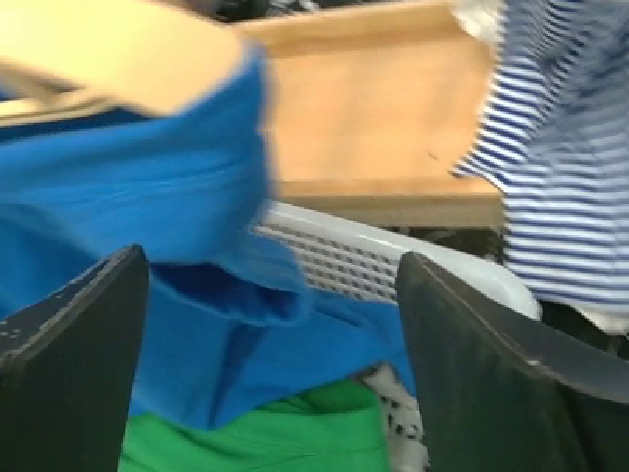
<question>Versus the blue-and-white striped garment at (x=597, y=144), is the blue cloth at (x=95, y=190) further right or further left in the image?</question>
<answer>left</answer>
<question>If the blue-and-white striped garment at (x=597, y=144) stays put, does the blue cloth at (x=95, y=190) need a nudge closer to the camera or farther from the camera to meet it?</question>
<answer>farther</answer>
